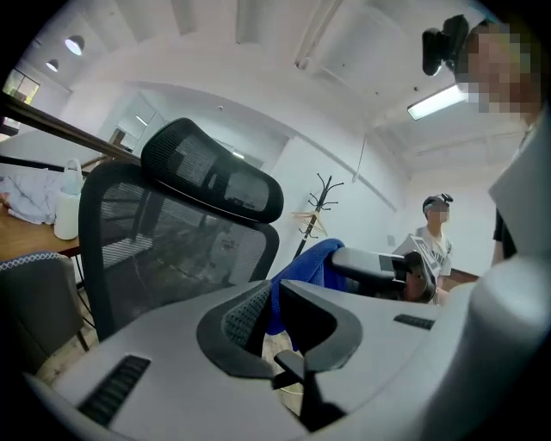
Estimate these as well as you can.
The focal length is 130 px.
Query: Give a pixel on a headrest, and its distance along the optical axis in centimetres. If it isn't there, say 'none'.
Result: x=210, y=177, 27 centimeters
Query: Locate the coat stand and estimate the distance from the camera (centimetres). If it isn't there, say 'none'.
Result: x=320, y=201, 133 centimeters
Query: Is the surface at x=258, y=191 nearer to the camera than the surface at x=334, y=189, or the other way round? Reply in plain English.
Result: Looks like the surface at x=258, y=191.
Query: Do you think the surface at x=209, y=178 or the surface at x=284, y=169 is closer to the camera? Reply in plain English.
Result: The surface at x=209, y=178 is the nearer one.
